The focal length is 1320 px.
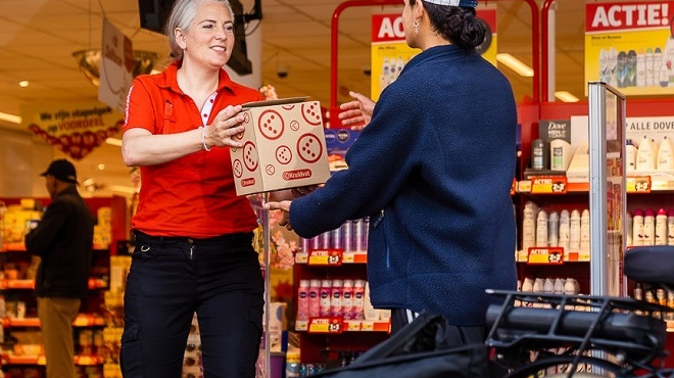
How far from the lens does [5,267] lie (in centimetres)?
1232

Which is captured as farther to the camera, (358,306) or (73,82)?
(73,82)

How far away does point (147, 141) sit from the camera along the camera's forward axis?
4021mm

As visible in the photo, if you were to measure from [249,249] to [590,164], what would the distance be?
1.17m

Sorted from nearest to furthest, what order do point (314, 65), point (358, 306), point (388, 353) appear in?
point (388, 353), point (358, 306), point (314, 65)

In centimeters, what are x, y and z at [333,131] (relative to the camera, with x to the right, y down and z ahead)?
(-2, -31, 704)

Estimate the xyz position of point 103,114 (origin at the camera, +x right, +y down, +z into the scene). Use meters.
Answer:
(-2.78, -0.88, 15.70)

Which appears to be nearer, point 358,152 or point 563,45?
point 358,152

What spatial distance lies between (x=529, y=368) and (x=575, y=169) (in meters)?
3.90

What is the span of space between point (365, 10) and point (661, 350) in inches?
341

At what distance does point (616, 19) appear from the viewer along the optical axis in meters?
7.47

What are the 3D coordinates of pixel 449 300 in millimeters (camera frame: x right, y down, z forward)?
(288, 285, 3352)

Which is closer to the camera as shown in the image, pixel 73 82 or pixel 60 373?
pixel 60 373

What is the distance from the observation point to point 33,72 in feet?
47.9

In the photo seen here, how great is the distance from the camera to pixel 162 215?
13.5 ft

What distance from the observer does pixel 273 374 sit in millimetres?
6963

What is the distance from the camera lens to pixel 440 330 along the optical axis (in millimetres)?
3122

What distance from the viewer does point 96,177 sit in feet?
86.5

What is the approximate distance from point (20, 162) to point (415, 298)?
55.5 ft

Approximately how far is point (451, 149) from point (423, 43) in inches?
13.4

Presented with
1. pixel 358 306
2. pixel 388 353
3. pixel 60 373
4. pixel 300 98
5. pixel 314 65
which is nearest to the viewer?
pixel 388 353

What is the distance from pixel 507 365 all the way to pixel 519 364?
0.18 ft

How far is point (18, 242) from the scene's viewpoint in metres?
12.2
